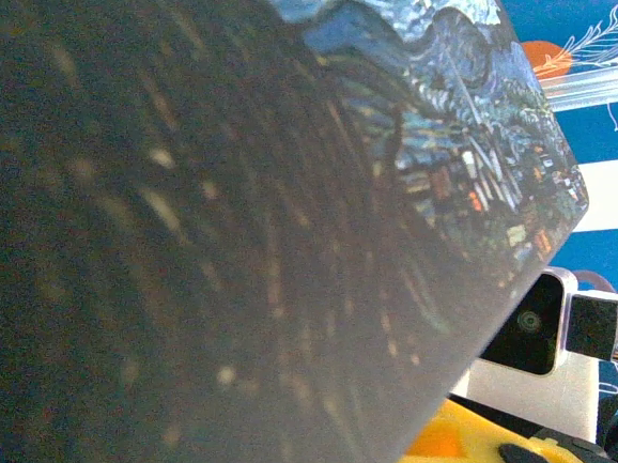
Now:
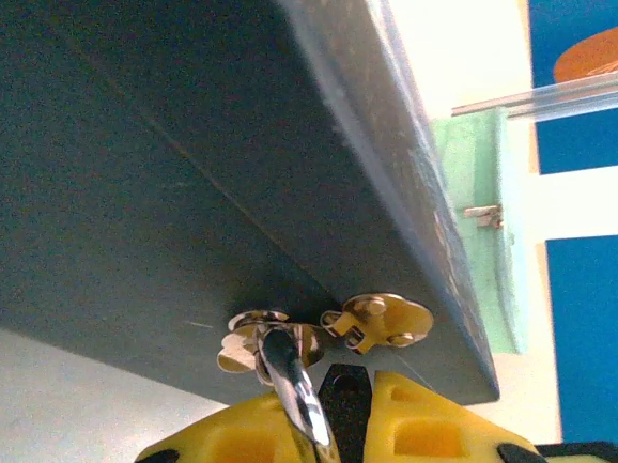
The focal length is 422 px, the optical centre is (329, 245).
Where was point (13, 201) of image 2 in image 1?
out of view
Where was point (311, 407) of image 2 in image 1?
moved
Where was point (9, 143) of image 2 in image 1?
out of view
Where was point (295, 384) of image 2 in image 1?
moved
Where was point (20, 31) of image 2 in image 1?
out of view
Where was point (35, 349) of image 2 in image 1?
out of view
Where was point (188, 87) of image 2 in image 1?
out of view
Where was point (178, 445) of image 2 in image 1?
on the gripper
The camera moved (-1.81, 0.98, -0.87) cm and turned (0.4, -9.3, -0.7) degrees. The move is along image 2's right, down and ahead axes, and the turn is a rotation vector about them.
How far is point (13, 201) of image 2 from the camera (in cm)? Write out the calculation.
In image 1: out of view, so can't triangulate
Estimated depth ≈ 5.7 cm
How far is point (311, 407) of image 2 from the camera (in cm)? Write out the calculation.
In image 1: it moved, so can't triangulate
Estimated depth ≈ 6.6 cm
